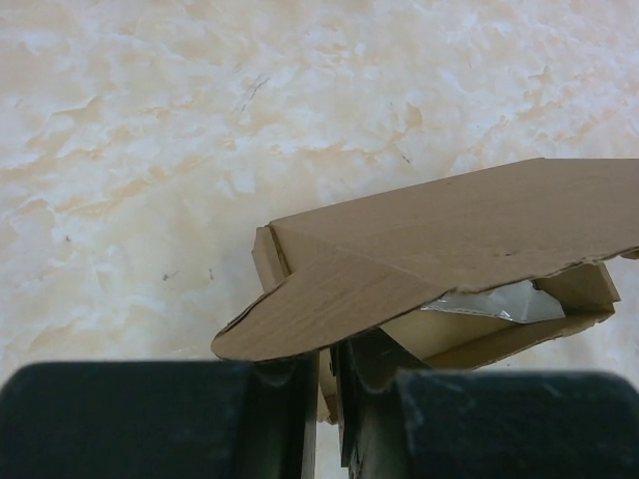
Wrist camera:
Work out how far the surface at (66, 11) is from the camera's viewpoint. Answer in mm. 254
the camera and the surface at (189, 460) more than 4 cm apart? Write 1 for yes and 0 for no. 0
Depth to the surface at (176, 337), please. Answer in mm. 212
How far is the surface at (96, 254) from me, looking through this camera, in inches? 8.5
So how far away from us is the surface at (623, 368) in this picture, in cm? 27.2
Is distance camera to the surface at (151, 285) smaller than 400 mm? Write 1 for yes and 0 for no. 1
